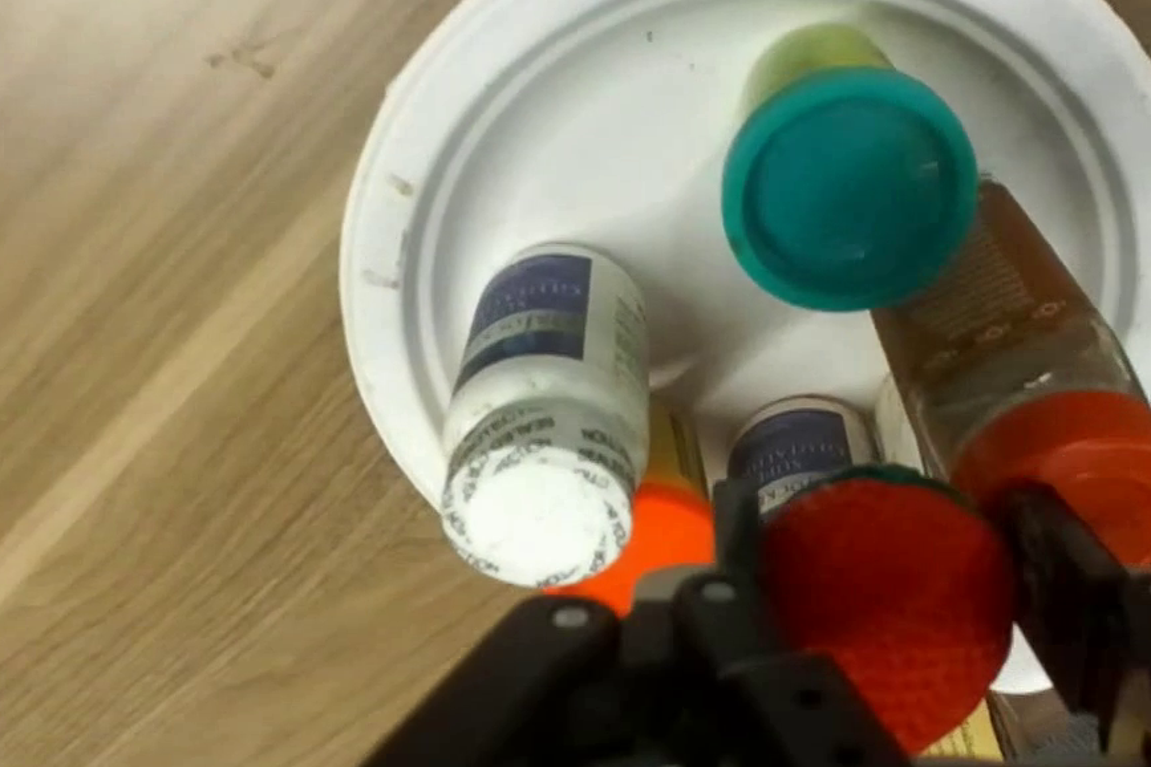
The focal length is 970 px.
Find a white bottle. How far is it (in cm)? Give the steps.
Pixel: (548, 441)
Opposite edges: (447, 411), (646, 419)
Size in the image = √((646 - 447)² + (419 - 411)²) = 199 px
True size ≈ 4.3 cm
Distance from the camera = focal length · true size / size in the image = 970 · 4.3 / 199 = 21.0 cm
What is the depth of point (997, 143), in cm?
23.7
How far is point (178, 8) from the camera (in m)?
0.220
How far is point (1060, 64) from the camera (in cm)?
21.4
